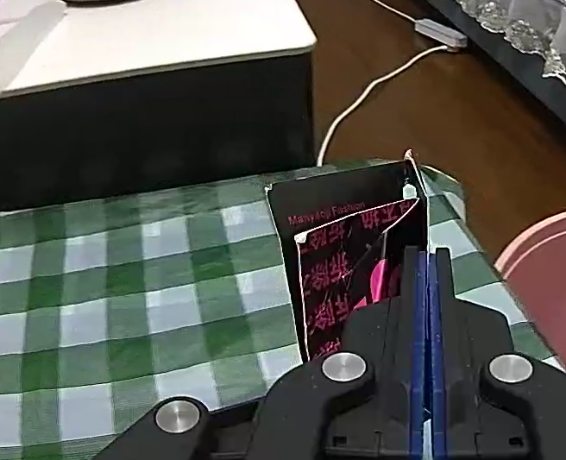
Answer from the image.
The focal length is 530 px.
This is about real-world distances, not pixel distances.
Input: How much distance lies between the point at (191,23) and the point at (92,2), point to point? Roughly is fine.
Output: Just about 0.12 meters.
Input: How much distance lies between the point at (243,376) and the point at (148,340), point to point? Roughly is fine.
Output: Just about 0.06 meters.
Input: How much distance lies between the point at (198,356) and the point at (104,364), point to point? Roughly is fine.
Output: Just about 0.05 meters.
Input: I need to know which of the point at (148,340) and the point at (92,2) is farther from the camera.
Output: That would be the point at (92,2).
Input: what is distance of the point at (243,376) to the camera
Roughly is fine.
Output: Looks like 0.27 meters.
